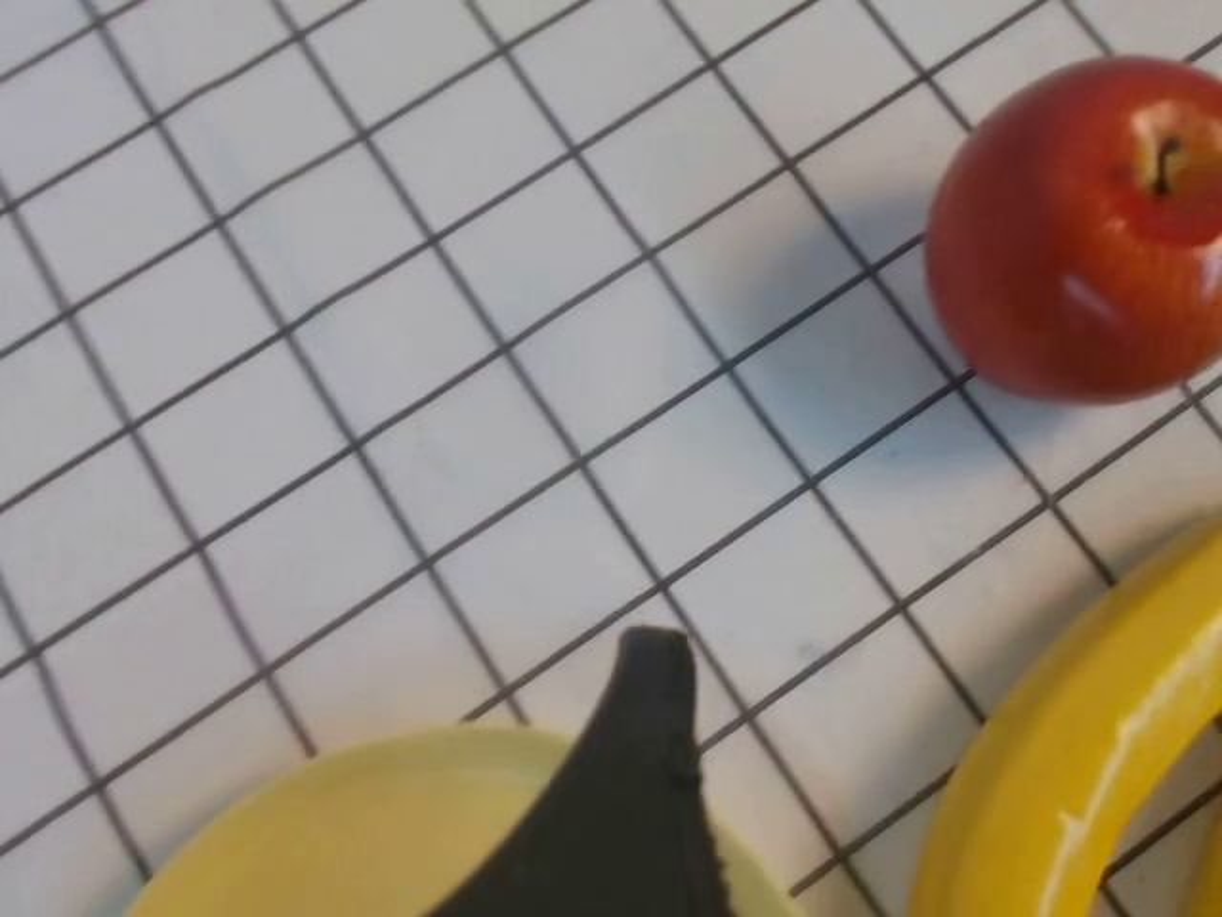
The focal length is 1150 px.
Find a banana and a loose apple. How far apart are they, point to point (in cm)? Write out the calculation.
Banana: pixel (1070, 747), depth ≈ 25.6 cm
Loose apple: pixel (1079, 230), depth ≈ 24.5 cm
Difference across the image ≈ 11.2 cm
Depth difference = 25.6 - 24.5 = 1.1 cm
Distance = √(difference across the image² + depth difference²) = √(11.2² + 1.1²) = 11.3 cm
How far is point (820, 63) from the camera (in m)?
0.344
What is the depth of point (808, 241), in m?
0.330
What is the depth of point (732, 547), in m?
0.308
